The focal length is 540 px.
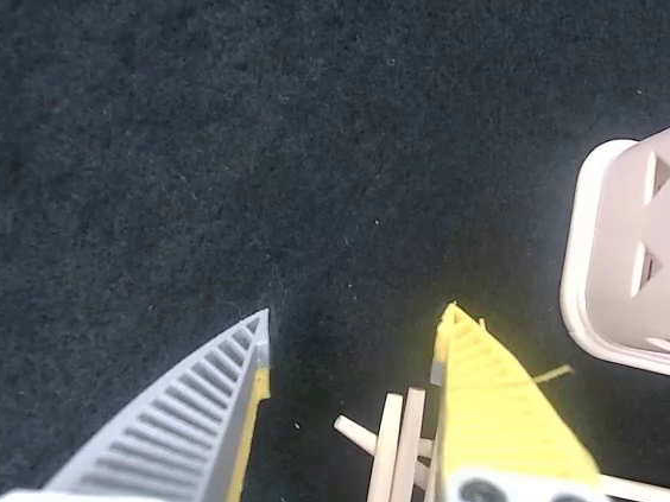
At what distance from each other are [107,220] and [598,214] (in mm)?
138

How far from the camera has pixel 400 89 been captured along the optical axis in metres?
0.165

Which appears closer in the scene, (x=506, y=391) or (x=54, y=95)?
(x=506, y=391)

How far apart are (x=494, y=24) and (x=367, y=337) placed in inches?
4.28

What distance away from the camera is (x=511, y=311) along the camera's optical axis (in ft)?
0.536

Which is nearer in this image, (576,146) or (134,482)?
(134,482)

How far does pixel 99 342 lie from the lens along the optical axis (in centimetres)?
13.8

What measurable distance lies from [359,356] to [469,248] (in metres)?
0.047

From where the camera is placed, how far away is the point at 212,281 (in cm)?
14.6

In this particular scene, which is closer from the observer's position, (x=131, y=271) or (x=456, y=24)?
(x=131, y=271)

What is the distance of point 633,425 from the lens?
167 millimetres

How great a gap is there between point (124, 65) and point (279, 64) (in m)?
0.043

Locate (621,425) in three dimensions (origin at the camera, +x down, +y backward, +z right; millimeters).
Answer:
(53, -167, 88)

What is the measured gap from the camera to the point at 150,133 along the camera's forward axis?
14.7 cm

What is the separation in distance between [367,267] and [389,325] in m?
0.018

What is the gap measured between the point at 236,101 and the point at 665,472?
172mm

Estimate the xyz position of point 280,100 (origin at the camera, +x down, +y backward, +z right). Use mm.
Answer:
(-44, -156, -16)

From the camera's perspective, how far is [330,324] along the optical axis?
151mm

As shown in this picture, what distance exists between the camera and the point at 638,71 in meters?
0.185

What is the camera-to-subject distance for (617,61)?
183 mm

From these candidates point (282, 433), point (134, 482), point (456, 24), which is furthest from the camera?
point (456, 24)

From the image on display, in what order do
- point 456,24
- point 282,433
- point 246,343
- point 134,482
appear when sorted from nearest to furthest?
point 134,482, point 246,343, point 282,433, point 456,24

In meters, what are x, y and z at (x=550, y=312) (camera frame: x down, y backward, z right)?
(0.019, -0.166, 0.066)
